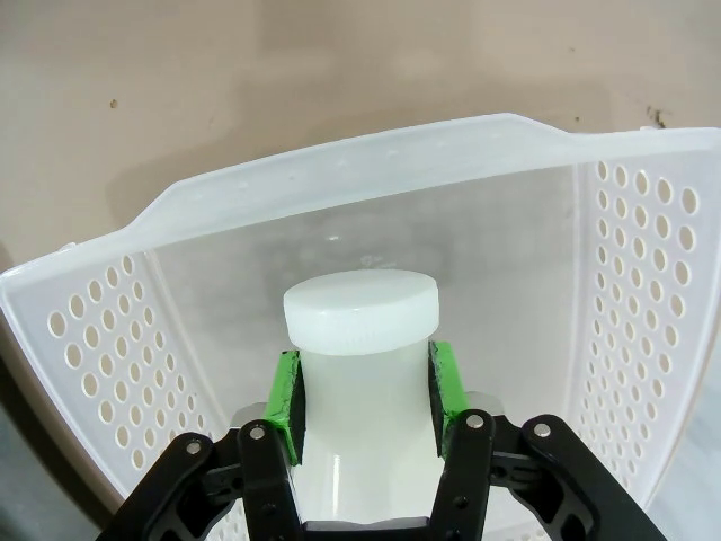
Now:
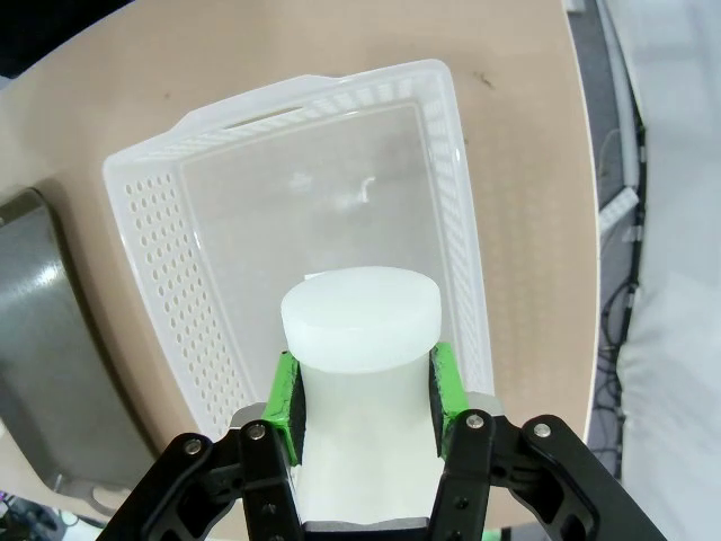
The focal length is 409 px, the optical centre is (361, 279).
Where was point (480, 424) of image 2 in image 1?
on the gripper
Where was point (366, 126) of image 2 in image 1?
[494, 179]
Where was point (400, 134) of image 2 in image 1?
[544, 195]
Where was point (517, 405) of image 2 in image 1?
hidden
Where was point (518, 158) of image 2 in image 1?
hidden
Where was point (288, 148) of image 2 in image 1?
[354, 210]
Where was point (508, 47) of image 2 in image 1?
[683, 74]
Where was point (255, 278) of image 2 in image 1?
hidden
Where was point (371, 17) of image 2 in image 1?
out of view
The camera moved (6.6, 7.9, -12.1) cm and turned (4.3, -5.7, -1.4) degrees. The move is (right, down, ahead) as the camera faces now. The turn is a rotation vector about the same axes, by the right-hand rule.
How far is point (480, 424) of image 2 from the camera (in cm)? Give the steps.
In image 1: it moves with the camera, so can't triangulate
Depth by eye ~ 10.0 cm
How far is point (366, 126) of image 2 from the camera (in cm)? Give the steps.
In image 1: (494, 179)
Lens distortion: too large to triangulate
Depth by eye ~ 27.1 cm
